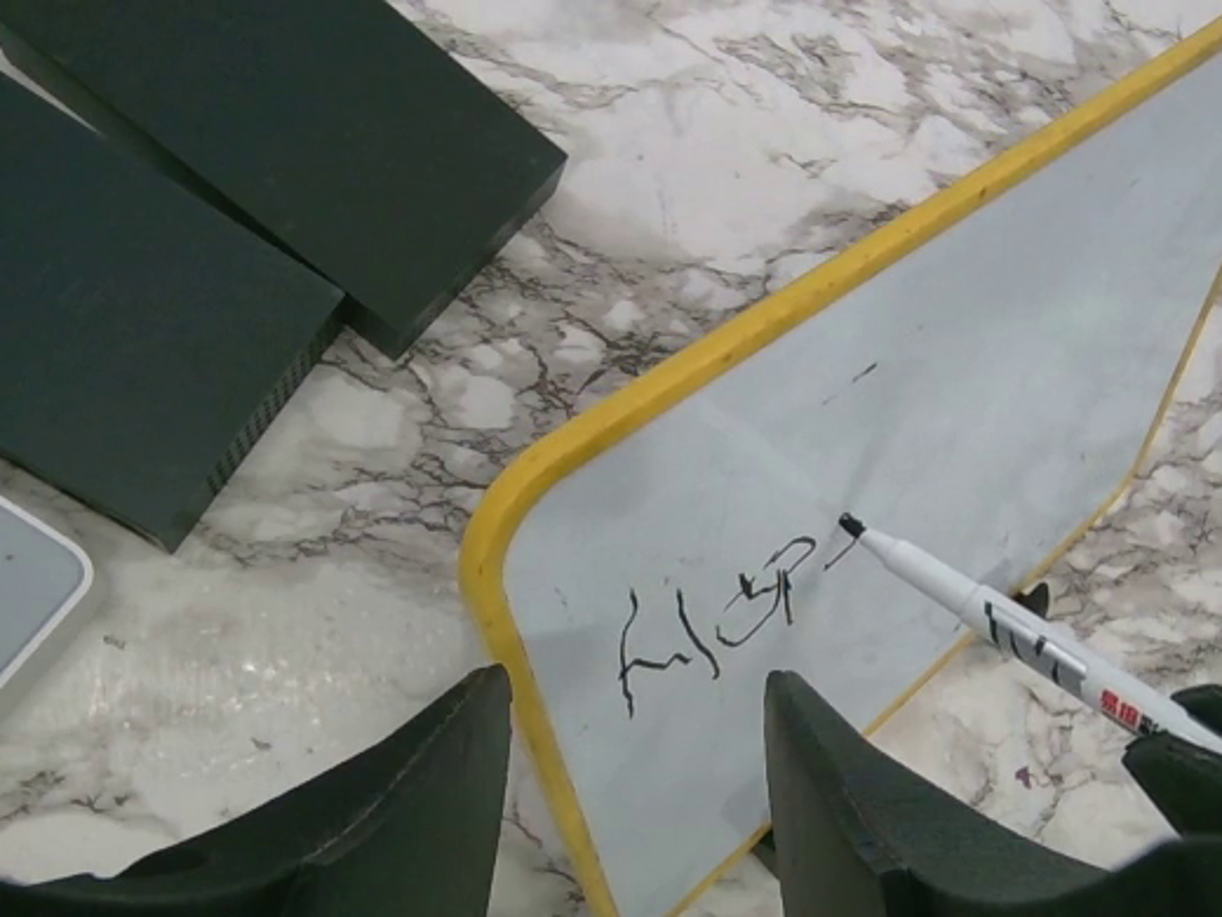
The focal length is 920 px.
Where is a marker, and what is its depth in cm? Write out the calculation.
Pixel: (1049, 647)
Edge pixels: (841, 517), (1199, 747)
Size in the image = sqrt((1199 - 841)^2 + (747 - 517)^2) = 426 px
Physical size ≈ 8.9 cm
Distance from the camera = focal length * physical size / size in the image = 920 * 8.9 / 426 = 19.2 cm
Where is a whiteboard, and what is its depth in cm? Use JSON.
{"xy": [656, 563], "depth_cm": 17.5}
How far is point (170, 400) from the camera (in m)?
0.28
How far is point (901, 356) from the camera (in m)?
0.20
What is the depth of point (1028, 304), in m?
0.22
